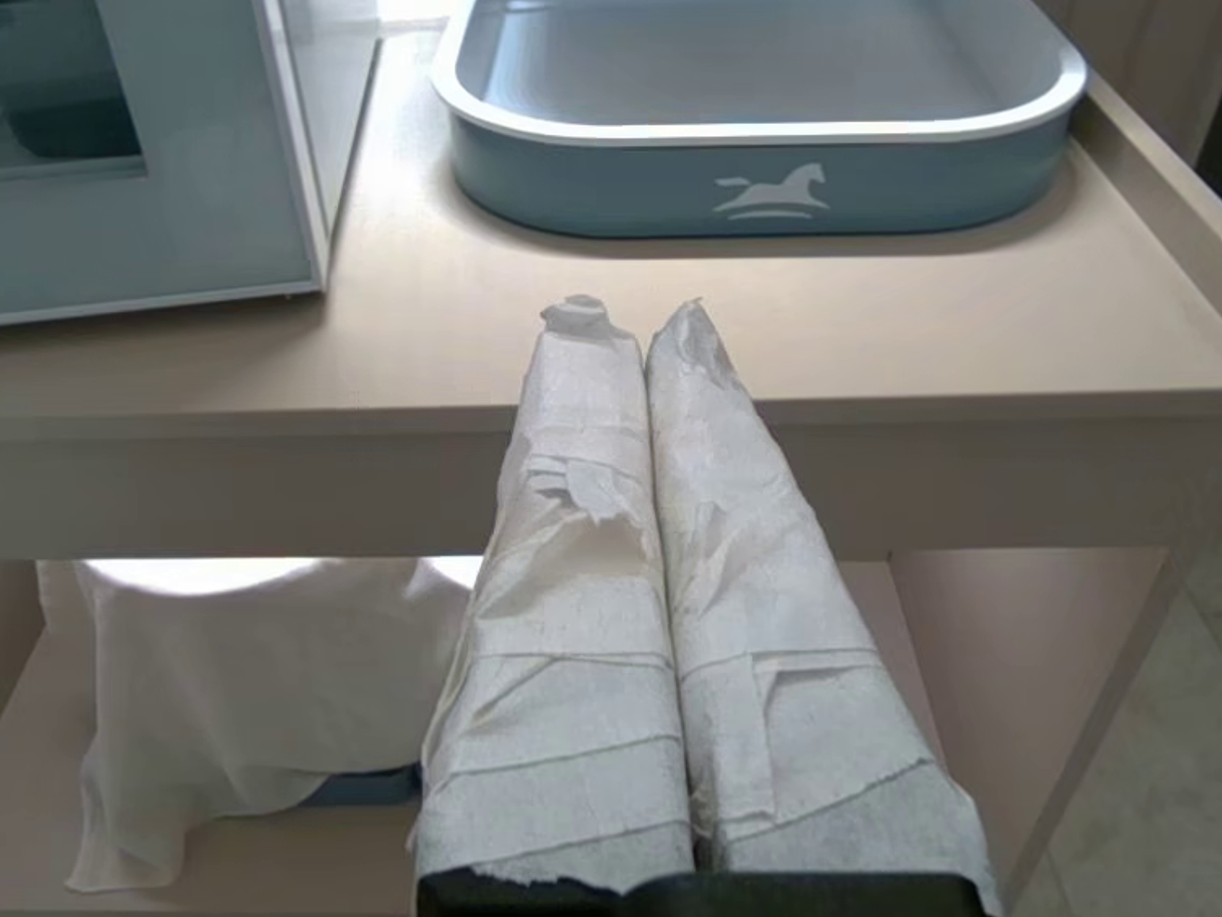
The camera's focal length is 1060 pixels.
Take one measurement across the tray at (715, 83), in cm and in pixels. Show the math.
Real size ≈ 33.3 cm
Edges: (439, 93), (1086, 71)
Size in pixels = √((1086 − 439)² + (93 − 71)²) = 647 px
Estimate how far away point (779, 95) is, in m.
0.68
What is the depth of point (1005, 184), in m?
0.53
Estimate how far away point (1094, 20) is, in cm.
103.3
